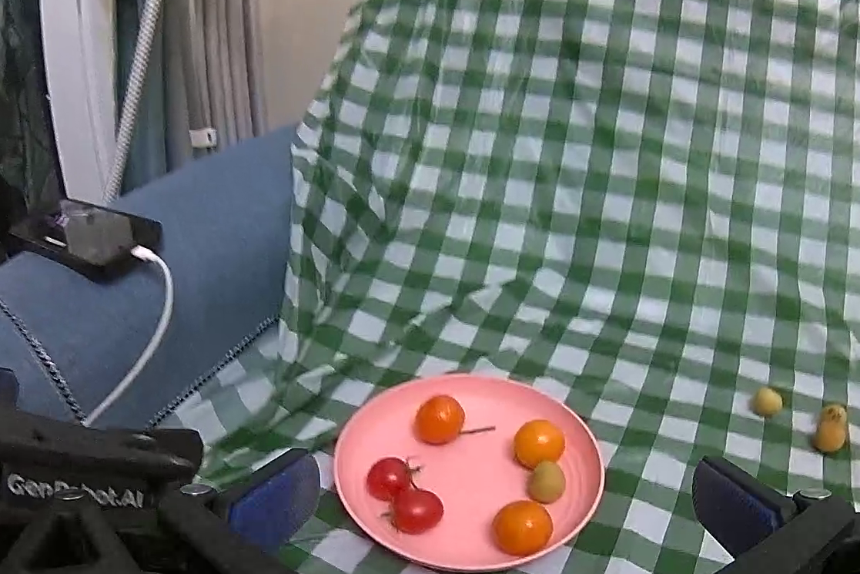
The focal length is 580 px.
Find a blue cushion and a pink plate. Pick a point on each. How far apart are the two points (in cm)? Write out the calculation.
Blue cushion: at (129, 305), depth ≈ 36.8 cm
Pink plate: at (467, 555), depth ≈ 36.9 cm
Offset in the image plane ≈ 31.0 cm
Depth offset = 36.9 - 36.8 = 0.1 cm
Total distance = √(offset in the image plane² + depth offset²) = √(31.0² + 0.1²) = 31.0 cm
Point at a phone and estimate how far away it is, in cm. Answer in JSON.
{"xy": [85, 241], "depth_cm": 36.8}
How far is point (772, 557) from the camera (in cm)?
7.0
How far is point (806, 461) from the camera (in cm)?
45.3
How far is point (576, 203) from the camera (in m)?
0.69
